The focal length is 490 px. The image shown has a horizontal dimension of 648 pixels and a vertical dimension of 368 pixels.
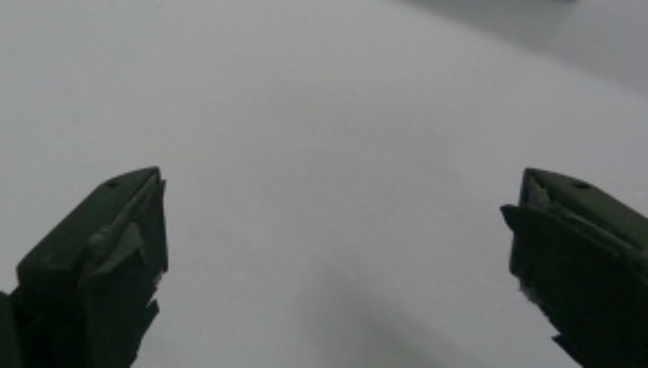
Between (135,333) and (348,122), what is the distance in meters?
0.119

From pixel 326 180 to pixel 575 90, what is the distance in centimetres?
10.4

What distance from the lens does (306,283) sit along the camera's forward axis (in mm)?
147

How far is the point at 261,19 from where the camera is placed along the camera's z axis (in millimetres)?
214

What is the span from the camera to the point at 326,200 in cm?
16.3

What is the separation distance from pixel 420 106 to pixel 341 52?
0.136 feet

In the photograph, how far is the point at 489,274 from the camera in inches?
5.90

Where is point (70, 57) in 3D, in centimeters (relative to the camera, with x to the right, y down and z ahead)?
(-10.9, -5.4, 20.0)

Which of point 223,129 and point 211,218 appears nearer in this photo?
point 211,218

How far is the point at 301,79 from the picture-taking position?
19.3cm

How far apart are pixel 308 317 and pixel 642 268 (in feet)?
0.301

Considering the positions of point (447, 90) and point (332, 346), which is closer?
point (332, 346)

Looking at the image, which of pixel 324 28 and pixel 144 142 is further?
pixel 324 28

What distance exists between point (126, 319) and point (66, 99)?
0.467 ft

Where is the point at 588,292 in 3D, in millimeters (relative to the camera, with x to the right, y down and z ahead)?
(41, 17, 78)

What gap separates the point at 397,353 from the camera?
0.449 ft

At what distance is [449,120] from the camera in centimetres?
18.3

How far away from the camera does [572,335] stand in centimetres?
8.3

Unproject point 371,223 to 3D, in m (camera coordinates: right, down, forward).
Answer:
(0.015, 0.013, 0.159)

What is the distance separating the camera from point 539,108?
18.6 cm

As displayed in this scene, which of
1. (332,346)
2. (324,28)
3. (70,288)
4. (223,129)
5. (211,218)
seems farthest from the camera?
(324,28)

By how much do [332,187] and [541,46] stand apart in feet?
0.364

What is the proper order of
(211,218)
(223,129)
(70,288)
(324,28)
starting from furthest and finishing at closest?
(324,28) → (223,129) → (211,218) → (70,288)
